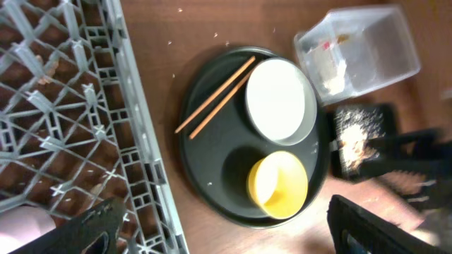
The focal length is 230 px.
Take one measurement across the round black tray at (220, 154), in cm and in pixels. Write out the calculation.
Actual span ≈ 29.6 cm
Opposite edges: (213, 101), (308, 203)
Span in the image = √((308 - 213)² + (203 - 101)²) = 139 px
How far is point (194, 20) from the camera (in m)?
0.452
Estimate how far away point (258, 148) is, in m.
0.468
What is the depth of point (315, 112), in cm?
52.4
